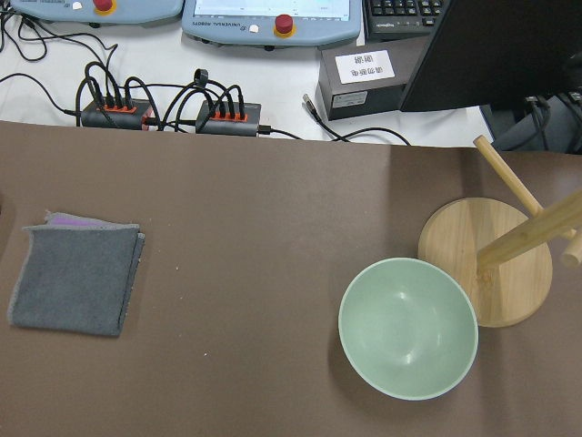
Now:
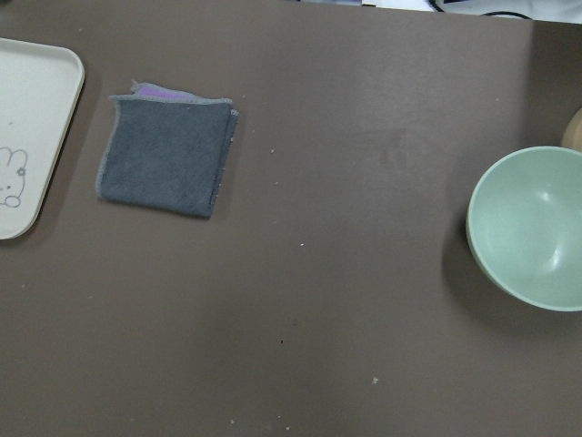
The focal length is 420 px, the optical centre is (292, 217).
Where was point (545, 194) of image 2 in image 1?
[402, 294]
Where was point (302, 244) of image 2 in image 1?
[205, 354]
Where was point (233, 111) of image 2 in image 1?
[140, 234]
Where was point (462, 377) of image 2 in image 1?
out of view
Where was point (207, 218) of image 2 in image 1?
[116, 336]
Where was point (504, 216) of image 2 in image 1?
[374, 315]
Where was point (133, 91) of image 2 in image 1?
[46, 220]
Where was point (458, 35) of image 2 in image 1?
[331, 159]
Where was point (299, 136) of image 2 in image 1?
[201, 253]
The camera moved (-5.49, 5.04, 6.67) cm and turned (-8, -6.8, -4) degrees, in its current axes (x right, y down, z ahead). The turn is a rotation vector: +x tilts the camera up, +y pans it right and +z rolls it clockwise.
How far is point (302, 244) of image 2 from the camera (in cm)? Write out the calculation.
Same point in image 1: (205, 354)
Lens distortion: small
Without the rotation = (205, 354) rotated by (8, 6.8, 4) degrees = (251, 285)
Shift in x = 251 - 302 = -51 px
Pixels from centre = 251 - 292 = -41 px
Depth = (focal length * move right - pixels from centre * move ahead) / shift = (420 * (-5.49) - (-41) * 6.67) / (-51) = (-2305.8 - (-273.47)) / (-51) = -2032.33 / (-51) = 39.8 cm
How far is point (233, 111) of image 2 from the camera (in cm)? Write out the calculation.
Same point in image 1: (140, 234)
Lens distortion: small
Without the rotation = (140, 234) rotated by (8, 6.8, 4) degrees = (195, 167)
Shift in y = 167 - 111 = 56 px
Pixels from centre = 167 - 217 = -50 px
Depth = (focal length * move down - pixels from centre * move ahead) / shift = (420 * 5.04 - (-50) * 6.67) / 56 = (2116.8 - (-333.5)) / 56 = 2450.3 / 56 = 43.8 cm
